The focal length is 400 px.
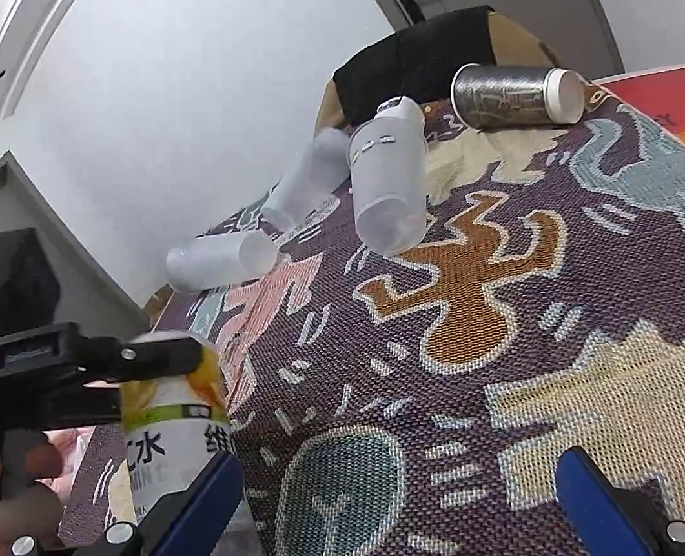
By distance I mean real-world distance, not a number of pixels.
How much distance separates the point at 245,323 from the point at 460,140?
1.083 ft

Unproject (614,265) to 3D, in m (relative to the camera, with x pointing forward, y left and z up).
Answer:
(0.181, -0.148, 0.012)

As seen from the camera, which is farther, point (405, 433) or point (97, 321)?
point (97, 321)

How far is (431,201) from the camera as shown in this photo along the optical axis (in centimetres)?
36.5

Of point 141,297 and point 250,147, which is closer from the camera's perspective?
point 250,147

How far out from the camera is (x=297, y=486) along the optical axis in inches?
7.66

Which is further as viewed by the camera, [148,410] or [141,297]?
[141,297]

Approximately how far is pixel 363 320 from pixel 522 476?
0.166 meters

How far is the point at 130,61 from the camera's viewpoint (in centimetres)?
173.7

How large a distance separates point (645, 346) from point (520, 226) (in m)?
0.141

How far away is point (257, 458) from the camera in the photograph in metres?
0.232

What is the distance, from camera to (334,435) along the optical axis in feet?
0.673

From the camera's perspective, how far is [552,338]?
0.566 feet

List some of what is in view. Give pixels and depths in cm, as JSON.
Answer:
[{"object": "dark glitter can", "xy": [514, 95], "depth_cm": 35.6}]

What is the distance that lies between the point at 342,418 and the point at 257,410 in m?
0.089

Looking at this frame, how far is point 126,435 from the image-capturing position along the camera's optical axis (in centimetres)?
16.7

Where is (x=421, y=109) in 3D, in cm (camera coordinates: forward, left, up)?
(55.7, -11.0, 26.0)

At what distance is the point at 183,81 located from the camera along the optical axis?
179.6cm
